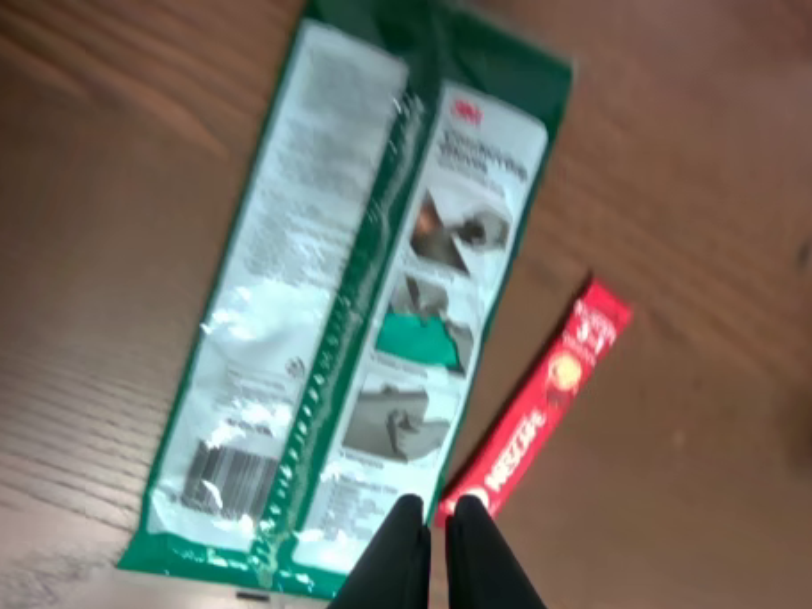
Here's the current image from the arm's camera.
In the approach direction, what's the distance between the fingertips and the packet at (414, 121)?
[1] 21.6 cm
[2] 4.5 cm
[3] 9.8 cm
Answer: [1] 21.6 cm
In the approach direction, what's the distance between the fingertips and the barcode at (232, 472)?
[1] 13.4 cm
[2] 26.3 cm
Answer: [1] 13.4 cm
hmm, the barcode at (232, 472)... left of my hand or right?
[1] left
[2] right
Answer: [1] left
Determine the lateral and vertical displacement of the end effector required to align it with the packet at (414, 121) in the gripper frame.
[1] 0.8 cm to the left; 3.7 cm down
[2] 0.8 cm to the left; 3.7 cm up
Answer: [2] 0.8 cm to the left; 3.7 cm up
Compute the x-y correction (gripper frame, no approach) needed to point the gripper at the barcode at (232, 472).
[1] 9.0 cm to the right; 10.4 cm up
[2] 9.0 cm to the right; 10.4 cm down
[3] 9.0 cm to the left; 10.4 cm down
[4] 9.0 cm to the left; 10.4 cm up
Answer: [3] 9.0 cm to the left; 10.4 cm down
